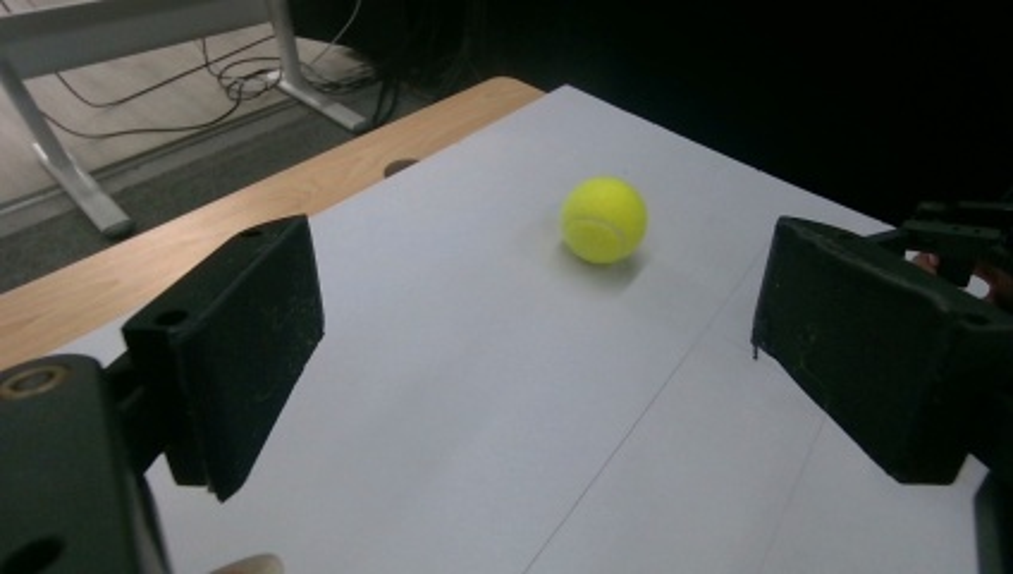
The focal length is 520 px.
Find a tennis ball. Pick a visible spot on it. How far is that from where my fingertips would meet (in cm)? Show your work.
Where the fingertips would meet: pixel (528, 264), depth ≈ 10.8 cm
Tennis ball: pixel (603, 216), depth ≈ 37.8 cm
Forward = object depth - fingertip depth = 37.8 - 10.8 = 27.0 cm
Right of the fingertips ≈ 6.6 cm
Down from the fingertips ≈ -4.7 cm
Total distance = √(forward² + right² + down²) = √(27.0² + 6.6² + (-4.7)²) = 28.2 cm
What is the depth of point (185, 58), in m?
2.115
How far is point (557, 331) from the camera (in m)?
0.366
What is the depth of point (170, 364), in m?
0.062
